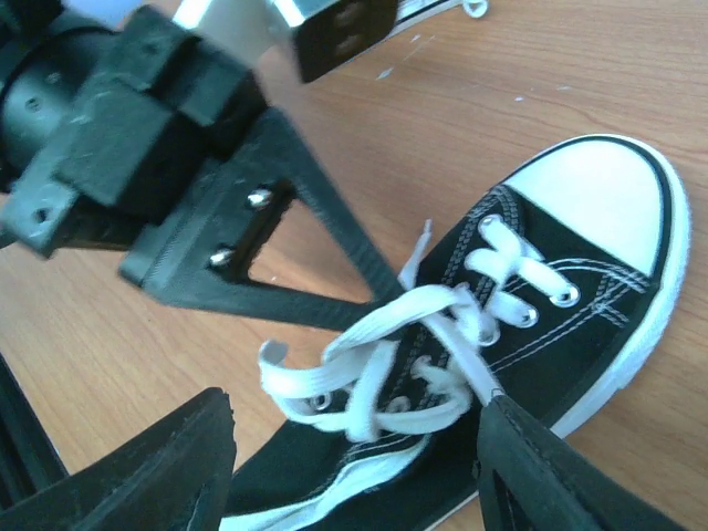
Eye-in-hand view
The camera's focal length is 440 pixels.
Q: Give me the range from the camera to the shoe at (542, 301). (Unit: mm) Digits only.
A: 163
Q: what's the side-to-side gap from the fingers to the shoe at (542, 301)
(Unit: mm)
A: 69 to the right
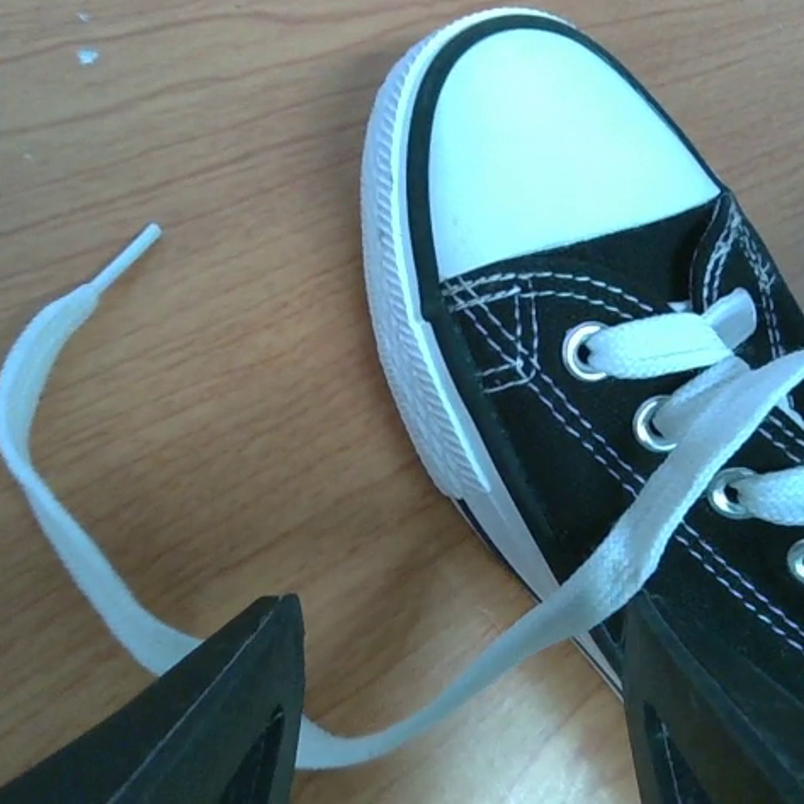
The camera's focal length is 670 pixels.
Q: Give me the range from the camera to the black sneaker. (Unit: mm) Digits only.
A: 109
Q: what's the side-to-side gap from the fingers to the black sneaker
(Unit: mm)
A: 21 to the right
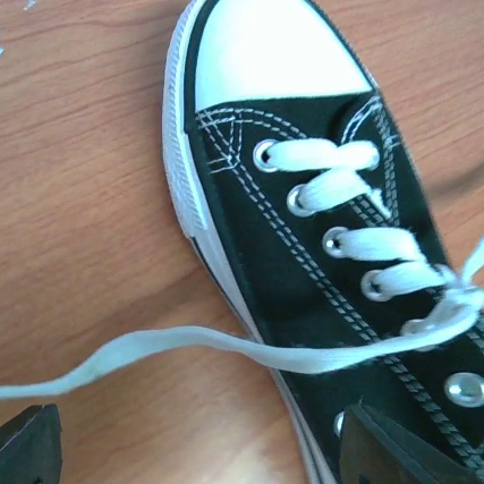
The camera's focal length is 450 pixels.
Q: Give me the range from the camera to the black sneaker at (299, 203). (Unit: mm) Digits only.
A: 133
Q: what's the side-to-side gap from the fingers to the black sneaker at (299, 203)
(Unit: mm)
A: 29 to the right
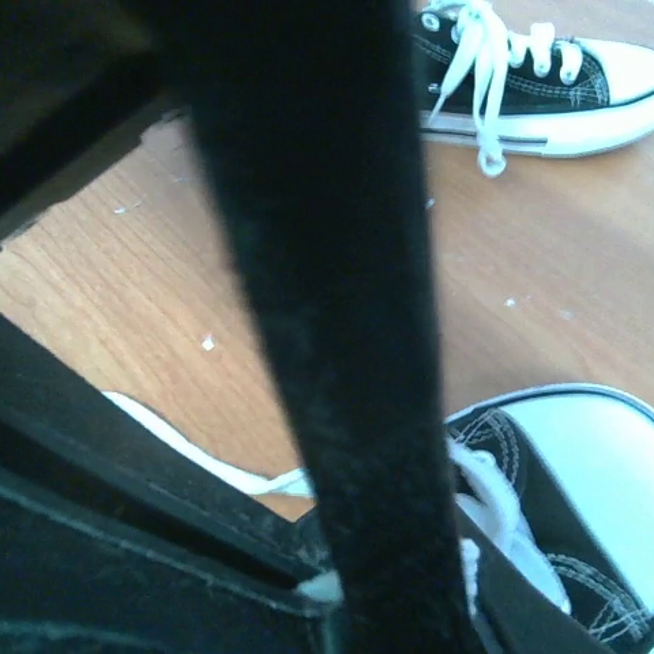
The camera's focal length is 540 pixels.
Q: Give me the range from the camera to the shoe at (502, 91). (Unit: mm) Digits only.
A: 265
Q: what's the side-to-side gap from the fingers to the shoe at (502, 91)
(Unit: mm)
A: 86 to the right
